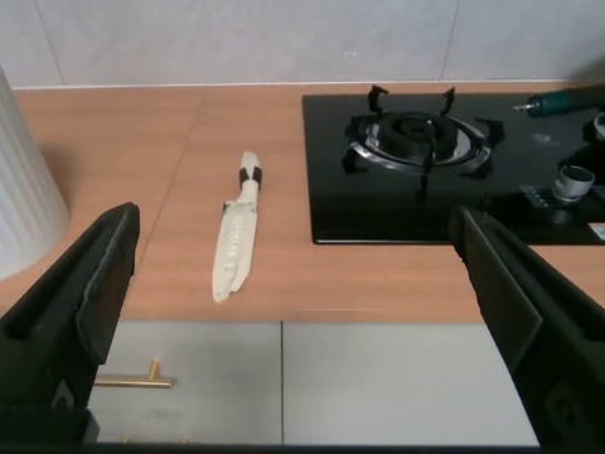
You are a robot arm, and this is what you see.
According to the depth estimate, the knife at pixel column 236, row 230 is 0.48 m from the camera.
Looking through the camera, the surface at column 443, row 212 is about 0.54 m away.
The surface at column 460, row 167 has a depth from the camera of 0.62 m.
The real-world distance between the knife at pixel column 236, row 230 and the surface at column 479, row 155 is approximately 0.40 m.
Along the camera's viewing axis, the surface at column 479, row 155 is 0.65 m out.
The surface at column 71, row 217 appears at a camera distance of 0.50 m.
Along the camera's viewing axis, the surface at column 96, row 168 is 0.59 m out.
